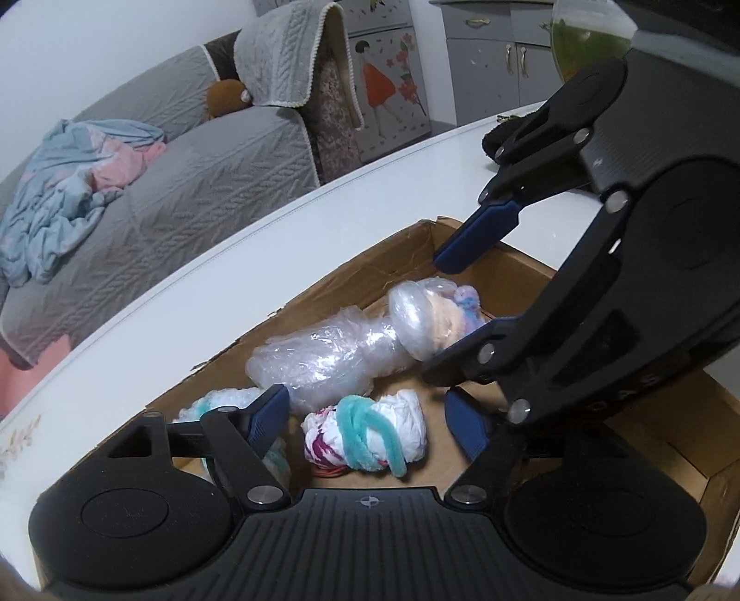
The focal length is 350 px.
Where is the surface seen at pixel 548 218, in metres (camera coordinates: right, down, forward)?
(0.151, -0.080, 0.256)

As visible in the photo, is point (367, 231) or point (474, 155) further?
point (474, 155)

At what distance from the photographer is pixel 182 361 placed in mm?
231

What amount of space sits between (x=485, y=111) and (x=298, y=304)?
140.4 centimetres

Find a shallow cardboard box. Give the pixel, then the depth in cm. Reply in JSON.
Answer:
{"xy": [323, 287], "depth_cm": 18.2}

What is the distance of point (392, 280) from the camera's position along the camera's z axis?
0.685ft

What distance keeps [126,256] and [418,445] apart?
0.971 metres

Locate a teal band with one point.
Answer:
(370, 435)

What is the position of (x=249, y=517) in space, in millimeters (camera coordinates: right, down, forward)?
(-21, 36, 51)

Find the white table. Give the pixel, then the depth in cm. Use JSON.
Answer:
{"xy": [231, 258], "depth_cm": 30.4}

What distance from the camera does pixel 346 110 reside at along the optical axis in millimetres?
1008

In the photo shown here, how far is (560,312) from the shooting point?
0.284ft

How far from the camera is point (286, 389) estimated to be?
5.58 inches

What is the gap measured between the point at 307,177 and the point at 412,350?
0.998 m

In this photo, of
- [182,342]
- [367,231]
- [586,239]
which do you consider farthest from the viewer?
[367,231]

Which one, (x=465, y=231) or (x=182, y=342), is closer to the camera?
(x=465, y=231)

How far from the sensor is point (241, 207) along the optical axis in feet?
3.069

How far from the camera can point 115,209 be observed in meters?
0.781

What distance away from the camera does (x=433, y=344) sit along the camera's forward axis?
14.6cm

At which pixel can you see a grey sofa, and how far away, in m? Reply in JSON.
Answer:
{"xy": [162, 175], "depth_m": 0.832}

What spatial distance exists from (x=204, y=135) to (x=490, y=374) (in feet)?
4.014
